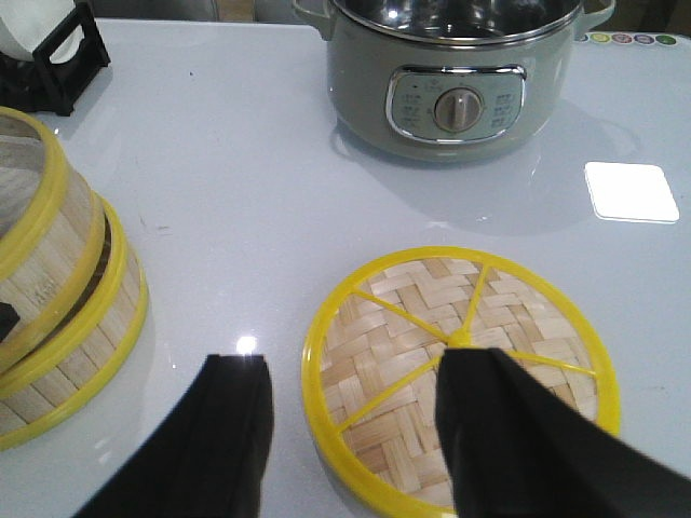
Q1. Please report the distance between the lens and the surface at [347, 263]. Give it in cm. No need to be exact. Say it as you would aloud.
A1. Forty-seven centimetres

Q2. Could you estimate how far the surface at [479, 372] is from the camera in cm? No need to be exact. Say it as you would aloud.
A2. Ten centimetres

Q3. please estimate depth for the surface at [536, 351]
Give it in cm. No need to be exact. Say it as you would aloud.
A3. Thirty-seven centimetres

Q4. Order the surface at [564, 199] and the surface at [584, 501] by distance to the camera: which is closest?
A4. The surface at [584, 501]

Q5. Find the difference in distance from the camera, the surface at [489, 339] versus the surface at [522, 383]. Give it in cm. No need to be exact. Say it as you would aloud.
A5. Twenty-eight centimetres

